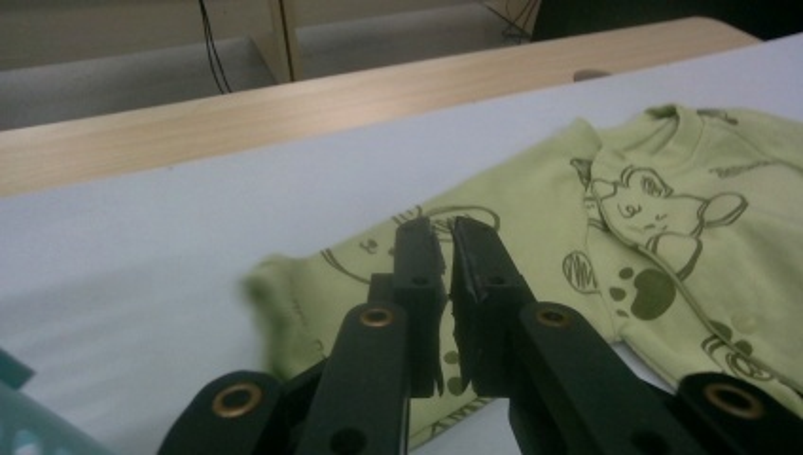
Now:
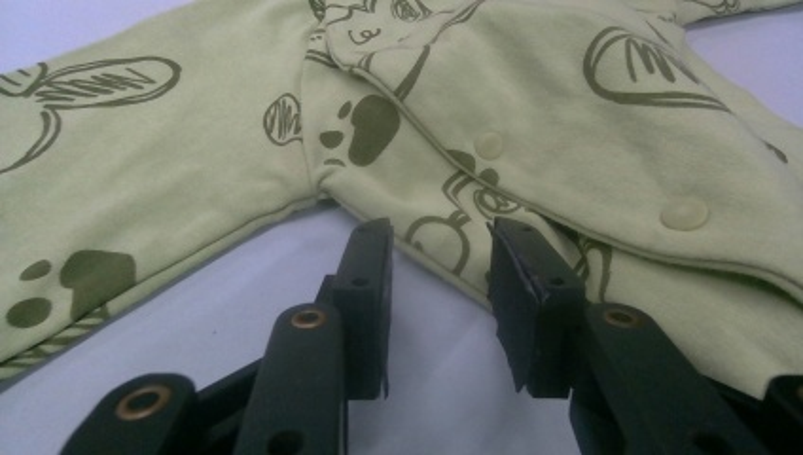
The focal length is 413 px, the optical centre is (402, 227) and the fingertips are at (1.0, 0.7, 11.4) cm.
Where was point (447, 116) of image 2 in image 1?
[714, 296]
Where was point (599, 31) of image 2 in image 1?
out of view
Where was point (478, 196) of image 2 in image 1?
[730, 358]
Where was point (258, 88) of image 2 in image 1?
[553, 241]
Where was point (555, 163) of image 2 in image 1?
out of view
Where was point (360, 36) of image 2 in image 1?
[626, 211]
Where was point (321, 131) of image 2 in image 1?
[609, 286]
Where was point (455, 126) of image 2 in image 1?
[718, 303]
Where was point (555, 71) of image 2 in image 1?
out of view
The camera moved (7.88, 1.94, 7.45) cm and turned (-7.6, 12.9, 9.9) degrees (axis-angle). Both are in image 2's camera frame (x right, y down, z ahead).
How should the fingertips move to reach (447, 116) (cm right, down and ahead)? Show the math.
In image 1: (714, 296)
Lens distortion: small
Corrected for the turn = (714, 296) rotated by (7.6, -12.9, -9.9) degrees = (588, 196)
Shift in x = 588 - 447 = 141 px
Pixels from centre = 588 - 402 = 186 px
Depth = (focal length * move right - pixels from centre * move ahead) / shift = (413 * 7.88 - 186 * 7.45) / 141 = (3254.44 - 1385.7) / 141 = 1868.74 / 141 = 13.3 cm
Right of the camera = (x - centre x) * depth / focal length = (447 - 402) * 13.3 / 413 = 1.4 cm
Down from the camera = (y - centre y) * depth / focal length = (116 - 227) * 13.3 / 413 = -3.6 cm
Offset = (right, down, depth) - fingertips = (1.4, -3.6, 13.3) - (1.0, 0.7, 11.4) = (0.4, -4.3, 1.9) cm
Between the fingers? no
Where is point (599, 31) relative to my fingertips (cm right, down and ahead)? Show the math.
In image 1: out of view, so can't triangulate
Estimated depth ~ 12.2 cm
Right of the camera = (x - centre x) * depth / focal length = (599 - 402) * 12.2 / 413 = 5.8 cm
Down from the camera = (y - centre y) * depth / focal length = (31 - 227) * 12.2 / 413 = -5.8 cm
Offset = (right, down, depth) - fingertips = (5.8, -5.8, 12.2) - (1.0, 0.7, 11.4) = (4.8, -6.5, 0.8) cm
Between the fingers? no
